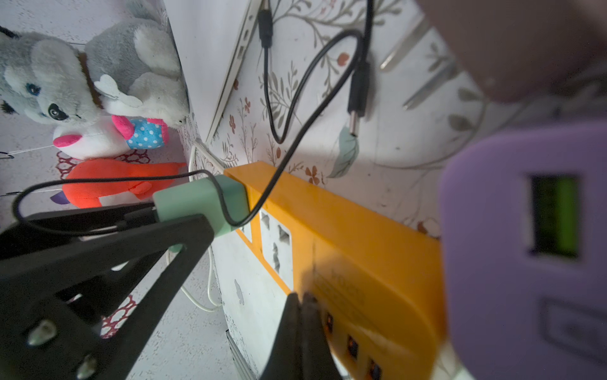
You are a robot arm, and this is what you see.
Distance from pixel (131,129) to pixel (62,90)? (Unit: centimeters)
~19.8 centimeters
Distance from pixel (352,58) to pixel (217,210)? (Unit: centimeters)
~9.6 centimeters
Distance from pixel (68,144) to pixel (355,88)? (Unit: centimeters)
~55.4 centimeters
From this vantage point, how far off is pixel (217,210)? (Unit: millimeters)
Estimated at 118 millimeters.
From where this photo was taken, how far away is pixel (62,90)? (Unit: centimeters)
That's 27.3 centimeters.
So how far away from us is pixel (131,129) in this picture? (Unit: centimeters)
I'd say 46.2 centimeters.
